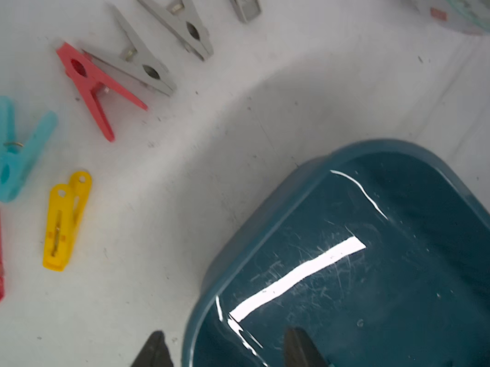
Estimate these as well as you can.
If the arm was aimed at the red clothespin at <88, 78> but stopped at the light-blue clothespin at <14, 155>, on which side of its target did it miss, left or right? left
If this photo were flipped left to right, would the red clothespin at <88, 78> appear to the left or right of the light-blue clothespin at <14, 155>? left
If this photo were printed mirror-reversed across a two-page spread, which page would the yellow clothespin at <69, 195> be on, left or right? right
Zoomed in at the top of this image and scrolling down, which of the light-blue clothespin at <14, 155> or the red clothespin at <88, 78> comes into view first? the red clothespin
